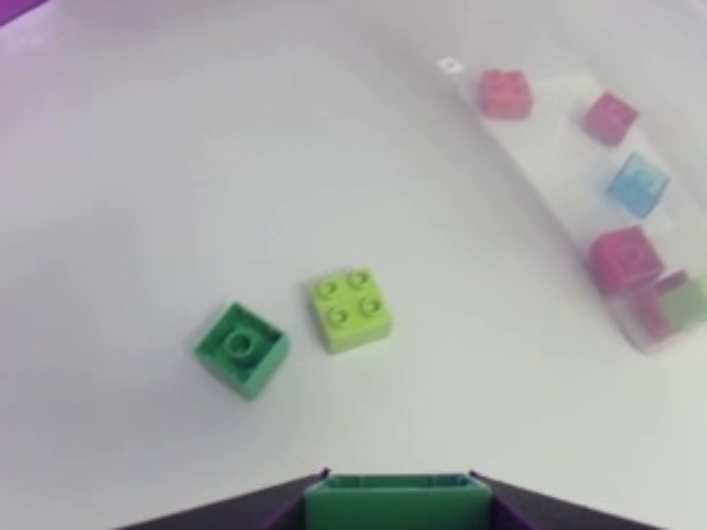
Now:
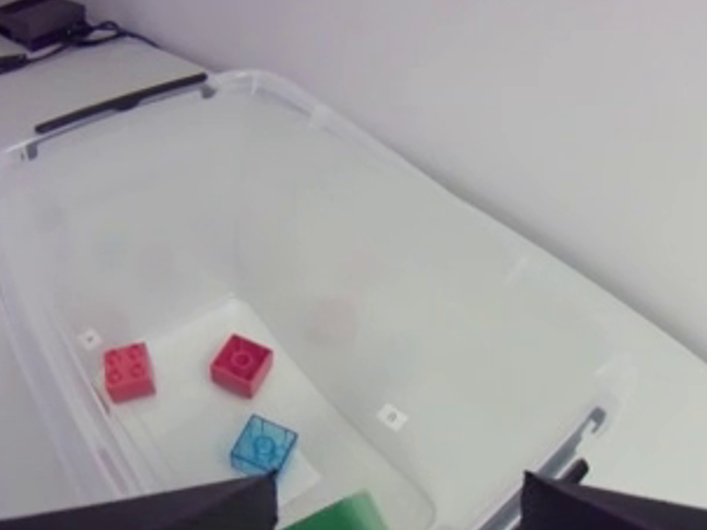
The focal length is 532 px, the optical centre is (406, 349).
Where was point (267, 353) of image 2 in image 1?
[635, 115]
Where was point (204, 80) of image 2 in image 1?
out of view
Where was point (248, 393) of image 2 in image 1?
[615, 142]
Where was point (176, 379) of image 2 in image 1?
[543, 116]
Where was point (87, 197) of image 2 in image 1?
out of view
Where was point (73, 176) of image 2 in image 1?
out of view
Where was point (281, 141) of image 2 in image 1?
out of view
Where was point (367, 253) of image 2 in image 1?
out of view
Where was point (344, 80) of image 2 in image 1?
out of view
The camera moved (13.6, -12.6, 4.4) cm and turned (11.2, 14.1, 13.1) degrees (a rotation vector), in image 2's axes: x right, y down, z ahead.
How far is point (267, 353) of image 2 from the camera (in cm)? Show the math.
In image 1: (635, 115)
Lens distortion: too large to triangulate
Depth ≈ 34.9 cm
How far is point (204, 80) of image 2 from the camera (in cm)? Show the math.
In image 1: out of view, so can't triangulate
Depth ≈ 26.2 cm
